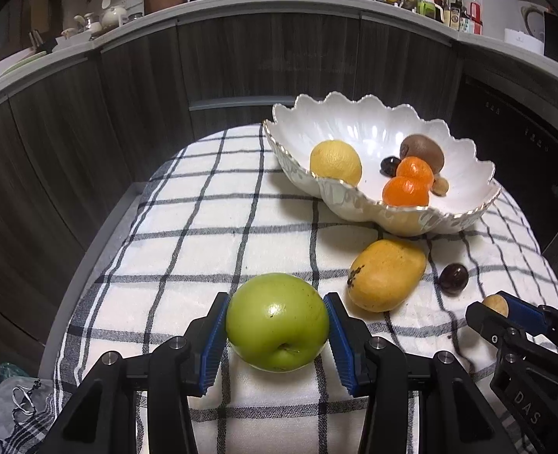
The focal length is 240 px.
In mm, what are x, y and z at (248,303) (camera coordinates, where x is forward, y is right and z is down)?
(94, -12, 31)

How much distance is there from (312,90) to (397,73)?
1.036 ft

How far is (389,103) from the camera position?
71.1cm

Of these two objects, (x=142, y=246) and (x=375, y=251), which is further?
(x=142, y=246)

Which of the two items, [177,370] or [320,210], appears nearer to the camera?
[177,370]

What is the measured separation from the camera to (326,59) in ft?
2.063

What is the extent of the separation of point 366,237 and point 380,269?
6.8 cm

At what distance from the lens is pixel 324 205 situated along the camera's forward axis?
24.4cm

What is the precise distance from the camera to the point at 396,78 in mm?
636

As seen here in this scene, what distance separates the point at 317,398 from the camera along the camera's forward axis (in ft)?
0.380

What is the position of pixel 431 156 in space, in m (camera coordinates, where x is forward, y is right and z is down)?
(0.247, 0.193, -0.092)

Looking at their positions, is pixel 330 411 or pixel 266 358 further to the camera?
pixel 330 411

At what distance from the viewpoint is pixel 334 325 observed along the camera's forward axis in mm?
91

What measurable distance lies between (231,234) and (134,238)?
0.343 ft

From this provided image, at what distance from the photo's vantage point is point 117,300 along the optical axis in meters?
0.160

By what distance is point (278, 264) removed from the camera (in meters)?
0.192

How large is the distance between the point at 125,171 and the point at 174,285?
1043 millimetres
